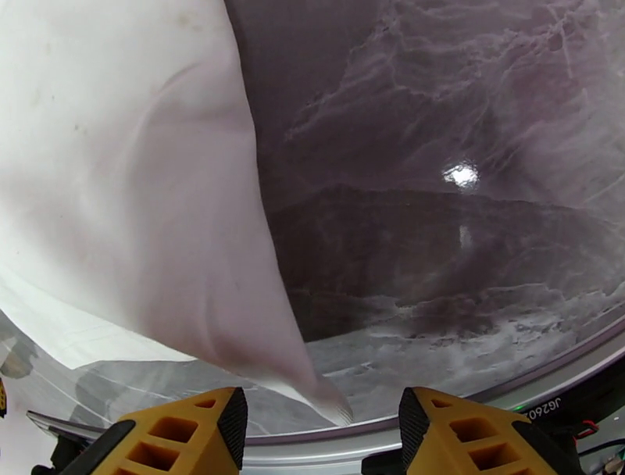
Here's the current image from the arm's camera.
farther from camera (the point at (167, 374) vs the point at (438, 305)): the point at (167, 374)
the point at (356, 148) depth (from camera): 0.075m
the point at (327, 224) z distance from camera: 0.085m
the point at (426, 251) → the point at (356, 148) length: 0.034m
